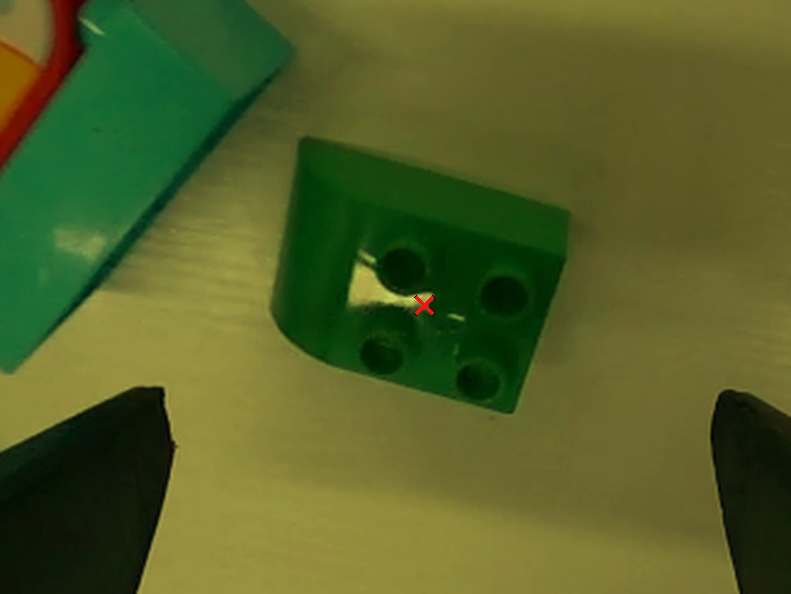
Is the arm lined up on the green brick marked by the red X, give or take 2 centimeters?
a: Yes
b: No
a
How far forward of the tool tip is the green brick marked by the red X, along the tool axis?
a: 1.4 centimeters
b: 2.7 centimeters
a
